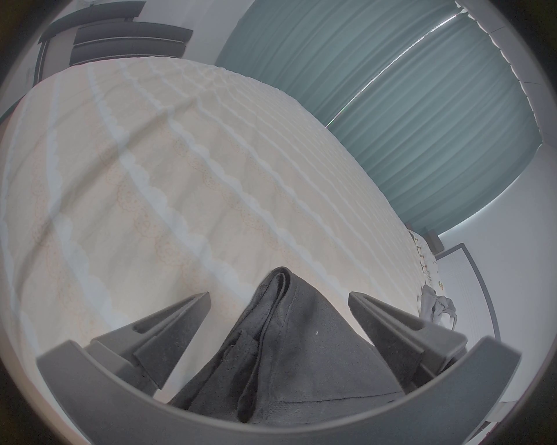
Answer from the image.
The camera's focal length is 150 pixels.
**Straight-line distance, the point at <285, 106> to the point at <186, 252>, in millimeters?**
706 millimetres

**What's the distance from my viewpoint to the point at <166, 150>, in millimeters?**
126 millimetres

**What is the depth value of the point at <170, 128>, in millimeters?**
139 millimetres

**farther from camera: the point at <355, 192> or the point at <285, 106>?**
the point at <285, 106>

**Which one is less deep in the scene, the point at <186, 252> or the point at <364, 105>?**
the point at <186, 252>

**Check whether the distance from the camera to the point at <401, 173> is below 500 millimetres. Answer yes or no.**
no

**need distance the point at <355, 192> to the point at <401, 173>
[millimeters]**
1221 millimetres

